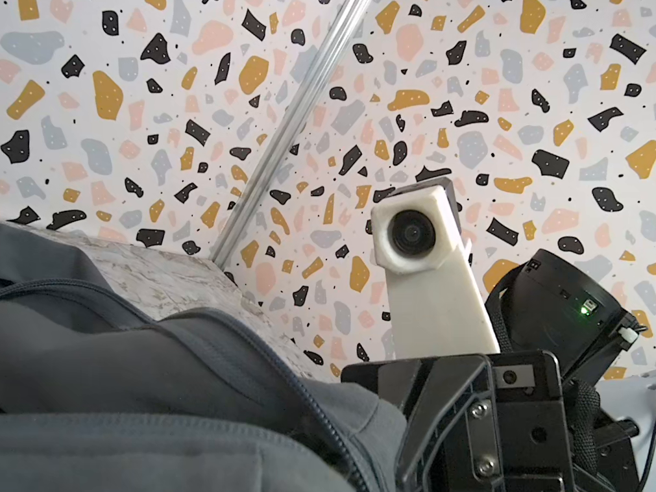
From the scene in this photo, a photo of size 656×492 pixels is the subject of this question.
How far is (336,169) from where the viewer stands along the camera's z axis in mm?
869

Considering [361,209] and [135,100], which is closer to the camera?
[135,100]

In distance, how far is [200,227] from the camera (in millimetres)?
878

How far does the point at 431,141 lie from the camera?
0.80 m

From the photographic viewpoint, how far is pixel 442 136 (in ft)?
2.62

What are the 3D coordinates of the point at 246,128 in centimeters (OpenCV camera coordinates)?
(-15.1, -19.9, 84.1)

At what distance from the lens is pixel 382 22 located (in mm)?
866

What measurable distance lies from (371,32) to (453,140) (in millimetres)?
259

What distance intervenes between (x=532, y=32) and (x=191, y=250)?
721 mm

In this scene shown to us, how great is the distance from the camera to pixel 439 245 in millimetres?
192

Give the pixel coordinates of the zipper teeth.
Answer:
[334, 433]

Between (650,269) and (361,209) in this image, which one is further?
(361,209)

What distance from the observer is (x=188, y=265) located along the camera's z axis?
811 millimetres

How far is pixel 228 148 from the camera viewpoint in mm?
834

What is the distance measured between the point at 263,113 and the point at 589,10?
57.3cm

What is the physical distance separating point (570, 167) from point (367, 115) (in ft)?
1.20

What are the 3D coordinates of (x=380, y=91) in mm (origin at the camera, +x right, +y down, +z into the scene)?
(100, -267, 853)

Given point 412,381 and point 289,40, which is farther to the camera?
point 289,40
